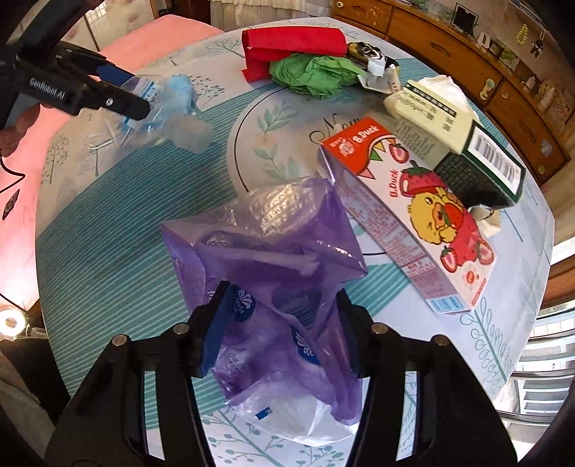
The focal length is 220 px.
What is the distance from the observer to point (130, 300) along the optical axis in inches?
4.84

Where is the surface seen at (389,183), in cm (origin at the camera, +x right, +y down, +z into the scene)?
(5.9, -2.3, 11.0)

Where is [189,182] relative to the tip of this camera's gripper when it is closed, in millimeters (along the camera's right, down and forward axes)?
(-71, -69, 28)

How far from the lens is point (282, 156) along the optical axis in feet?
0.540

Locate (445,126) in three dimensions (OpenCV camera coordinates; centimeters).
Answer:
(8.6, -5.2, 8.3)

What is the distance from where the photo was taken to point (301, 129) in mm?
176

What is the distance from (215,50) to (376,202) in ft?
1.101

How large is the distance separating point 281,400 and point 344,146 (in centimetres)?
15.6

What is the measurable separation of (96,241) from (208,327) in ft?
0.482

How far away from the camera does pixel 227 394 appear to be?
0.099 m

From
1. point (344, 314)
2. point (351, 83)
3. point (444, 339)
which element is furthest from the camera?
point (351, 83)

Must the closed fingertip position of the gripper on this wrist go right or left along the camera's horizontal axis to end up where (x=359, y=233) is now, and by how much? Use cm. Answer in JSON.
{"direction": "right", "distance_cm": 5.1}

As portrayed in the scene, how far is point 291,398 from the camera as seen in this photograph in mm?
102

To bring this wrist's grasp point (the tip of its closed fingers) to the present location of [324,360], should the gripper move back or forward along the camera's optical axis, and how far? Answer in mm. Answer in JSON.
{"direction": "back", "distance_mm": 40}

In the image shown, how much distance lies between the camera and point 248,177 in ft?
0.516

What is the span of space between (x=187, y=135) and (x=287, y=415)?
209 mm

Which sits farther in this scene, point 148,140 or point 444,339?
point 148,140

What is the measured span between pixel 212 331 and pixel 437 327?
5.68 inches

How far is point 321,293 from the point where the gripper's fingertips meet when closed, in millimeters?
36

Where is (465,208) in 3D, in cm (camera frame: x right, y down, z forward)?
(11.8, -1.1, 10.4)

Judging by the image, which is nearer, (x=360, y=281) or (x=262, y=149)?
(x=360, y=281)

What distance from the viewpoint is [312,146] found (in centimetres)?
16.9

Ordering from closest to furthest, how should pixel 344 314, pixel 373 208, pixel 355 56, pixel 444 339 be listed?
1. pixel 444 339
2. pixel 344 314
3. pixel 373 208
4. pixel 355 56

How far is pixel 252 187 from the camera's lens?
15.4 cm

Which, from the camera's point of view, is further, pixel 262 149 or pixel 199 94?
pixel 199 94

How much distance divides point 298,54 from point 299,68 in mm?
19

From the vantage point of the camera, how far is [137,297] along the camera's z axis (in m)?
0.124
